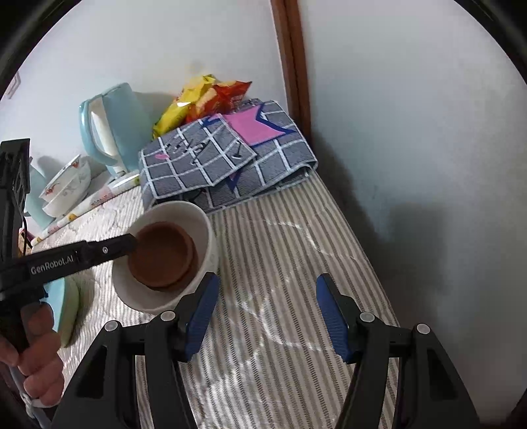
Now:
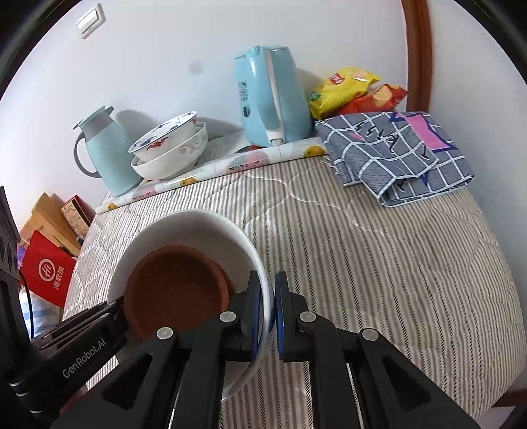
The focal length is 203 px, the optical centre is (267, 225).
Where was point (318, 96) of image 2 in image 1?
[159, 118]
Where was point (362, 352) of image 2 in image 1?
on the gripper
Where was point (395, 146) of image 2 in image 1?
[201, 155]
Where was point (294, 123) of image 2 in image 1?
[131, 154]
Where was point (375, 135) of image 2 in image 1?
[182, 149]
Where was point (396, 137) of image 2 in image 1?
[206, 143]
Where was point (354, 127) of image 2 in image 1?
[164, 146]
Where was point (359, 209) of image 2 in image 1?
hidden
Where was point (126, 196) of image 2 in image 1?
[45, 230]
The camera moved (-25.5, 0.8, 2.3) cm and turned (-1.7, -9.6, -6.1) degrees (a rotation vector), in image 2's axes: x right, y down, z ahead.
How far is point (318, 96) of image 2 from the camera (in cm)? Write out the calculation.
In image 1: (159, 118)
Lens distortion: too large to triangulate
Estimated depth ≈ 36.0 cm
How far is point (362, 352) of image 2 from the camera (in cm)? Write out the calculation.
In image 1: it moves with the camera, so can't triangulate
Estimated depth ≈ 5.7 cm
